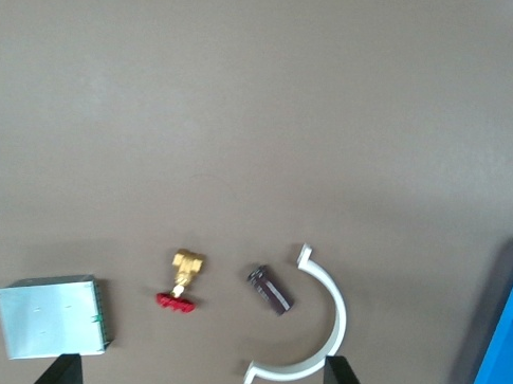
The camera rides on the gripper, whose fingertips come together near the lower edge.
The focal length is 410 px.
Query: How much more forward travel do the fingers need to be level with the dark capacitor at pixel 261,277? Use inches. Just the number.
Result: 13.6
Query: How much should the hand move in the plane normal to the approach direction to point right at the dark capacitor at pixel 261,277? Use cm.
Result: right: 5.1, then down: 3.6
